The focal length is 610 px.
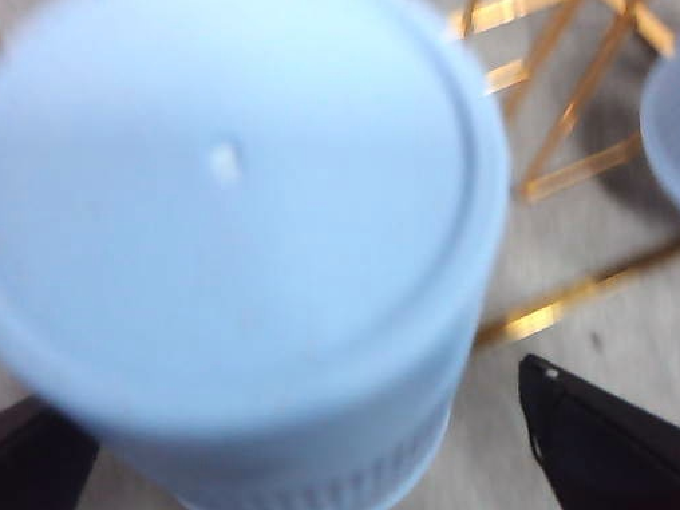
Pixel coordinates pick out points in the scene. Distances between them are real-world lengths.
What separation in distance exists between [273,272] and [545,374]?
0.076m

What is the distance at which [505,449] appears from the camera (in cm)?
19.8

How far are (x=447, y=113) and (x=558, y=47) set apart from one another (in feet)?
0.727

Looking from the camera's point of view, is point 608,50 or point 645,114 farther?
point 608,50

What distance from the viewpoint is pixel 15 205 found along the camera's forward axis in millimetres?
68

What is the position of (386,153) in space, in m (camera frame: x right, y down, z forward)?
(0.005, -0.012, 0.072)

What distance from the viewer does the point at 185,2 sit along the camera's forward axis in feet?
0.266

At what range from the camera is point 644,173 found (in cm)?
24.1

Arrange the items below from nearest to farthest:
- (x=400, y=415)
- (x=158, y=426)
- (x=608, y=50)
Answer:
(x=158, y=426), (x=400, y=415), (x=608, y=50)

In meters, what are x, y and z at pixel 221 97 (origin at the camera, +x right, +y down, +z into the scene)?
(-0.015, -0.020, 0.075)

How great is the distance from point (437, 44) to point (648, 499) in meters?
0.073

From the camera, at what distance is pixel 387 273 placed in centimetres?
6.6

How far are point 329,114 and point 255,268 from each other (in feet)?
0.072

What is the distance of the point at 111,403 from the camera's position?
0.196 ft

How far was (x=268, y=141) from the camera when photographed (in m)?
0.072

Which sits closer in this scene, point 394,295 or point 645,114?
point 394,295

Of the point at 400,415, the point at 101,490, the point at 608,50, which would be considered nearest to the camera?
the point at 400,415

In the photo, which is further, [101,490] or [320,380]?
[101,490]

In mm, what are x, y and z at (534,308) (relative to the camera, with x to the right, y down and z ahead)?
(69, 19, 218)

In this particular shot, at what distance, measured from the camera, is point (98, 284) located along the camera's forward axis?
6.5 centimetres

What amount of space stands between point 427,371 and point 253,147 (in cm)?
3.4

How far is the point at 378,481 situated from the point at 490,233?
67 millimetres

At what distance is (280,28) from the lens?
80 mm
